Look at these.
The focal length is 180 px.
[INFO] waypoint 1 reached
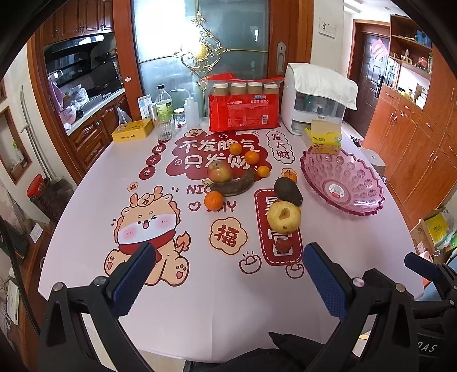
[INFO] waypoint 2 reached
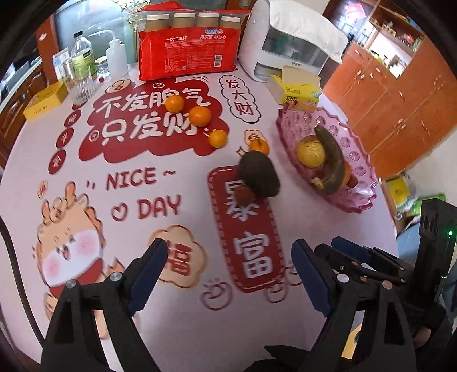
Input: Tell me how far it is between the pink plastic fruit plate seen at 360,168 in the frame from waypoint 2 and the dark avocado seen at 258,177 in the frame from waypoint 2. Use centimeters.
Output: 29.2 centimeters
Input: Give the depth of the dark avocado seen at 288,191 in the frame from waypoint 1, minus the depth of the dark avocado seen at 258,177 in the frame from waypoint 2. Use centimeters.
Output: 13.5 centimeters
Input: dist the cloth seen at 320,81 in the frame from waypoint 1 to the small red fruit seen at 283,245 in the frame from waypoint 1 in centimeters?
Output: 57.6 centimeters
